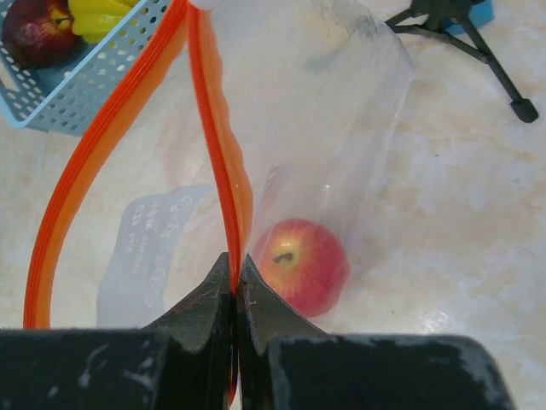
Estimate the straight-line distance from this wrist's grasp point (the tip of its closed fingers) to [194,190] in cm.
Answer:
25.4

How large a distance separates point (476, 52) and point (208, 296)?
316 millimetres

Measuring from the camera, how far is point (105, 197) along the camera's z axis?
0.415m

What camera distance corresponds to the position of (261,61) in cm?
38.4

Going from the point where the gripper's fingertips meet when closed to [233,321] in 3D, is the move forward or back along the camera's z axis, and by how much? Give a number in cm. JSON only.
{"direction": "back", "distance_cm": 5.6}

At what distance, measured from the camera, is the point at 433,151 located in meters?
0.341

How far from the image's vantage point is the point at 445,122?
1.118 ft

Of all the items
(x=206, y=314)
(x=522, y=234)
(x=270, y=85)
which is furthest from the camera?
(x=270, y=85)

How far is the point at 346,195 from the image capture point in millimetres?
355

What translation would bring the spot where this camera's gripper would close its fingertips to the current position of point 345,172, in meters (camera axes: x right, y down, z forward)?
(0.083, -0.052, 0.209)

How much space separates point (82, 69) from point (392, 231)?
0.328m

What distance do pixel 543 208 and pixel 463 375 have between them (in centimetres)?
35.4

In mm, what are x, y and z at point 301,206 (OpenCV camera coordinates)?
(27, 1, 364)

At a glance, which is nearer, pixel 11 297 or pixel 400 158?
pixel 400 158

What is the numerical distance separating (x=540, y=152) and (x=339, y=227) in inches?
6.93

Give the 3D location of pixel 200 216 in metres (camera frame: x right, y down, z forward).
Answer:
(-0.078, 0.012, 0.386)

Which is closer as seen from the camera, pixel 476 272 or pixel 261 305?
pixel 261 305

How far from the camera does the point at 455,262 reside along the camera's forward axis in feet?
1.086

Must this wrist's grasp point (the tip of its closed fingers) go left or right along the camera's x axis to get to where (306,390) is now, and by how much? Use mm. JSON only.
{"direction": "right", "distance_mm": 18}

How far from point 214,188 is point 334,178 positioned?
0.404 ft

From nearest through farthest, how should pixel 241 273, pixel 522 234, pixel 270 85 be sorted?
pixel 241 273 → pixel 522 234 → pixel 270 85

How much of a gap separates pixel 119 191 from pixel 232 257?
324 millimetres

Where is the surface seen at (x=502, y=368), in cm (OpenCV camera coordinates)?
(19.0, 13.6, 31.7)

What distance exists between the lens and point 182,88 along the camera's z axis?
1.318 feet

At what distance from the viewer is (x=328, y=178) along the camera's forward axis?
360mm

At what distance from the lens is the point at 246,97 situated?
385mm
